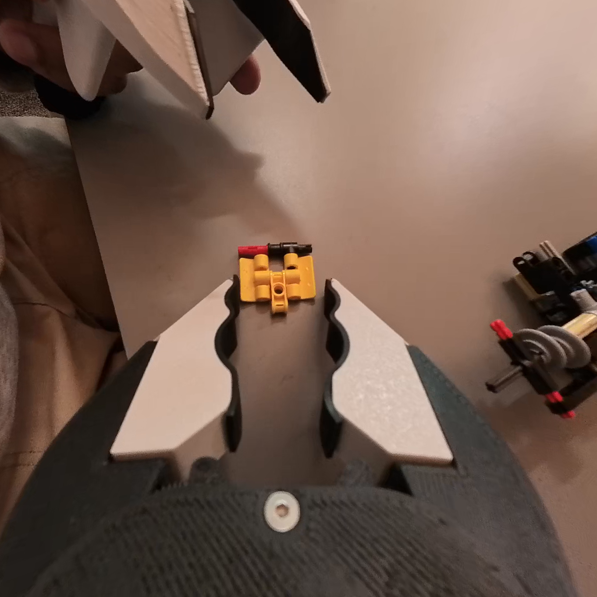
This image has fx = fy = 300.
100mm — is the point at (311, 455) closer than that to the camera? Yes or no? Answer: No.
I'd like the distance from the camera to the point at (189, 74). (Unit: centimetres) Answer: 8.0cm, roughly.
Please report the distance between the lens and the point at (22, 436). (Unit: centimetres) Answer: Close to 14.7cm.
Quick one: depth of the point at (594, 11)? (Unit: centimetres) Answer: It's about 25.8cm away.
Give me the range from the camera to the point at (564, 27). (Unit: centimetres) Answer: The camera is 24.8cm from the point at (564, 27).
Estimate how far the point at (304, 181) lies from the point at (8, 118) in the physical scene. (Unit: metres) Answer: roughly 0.232m
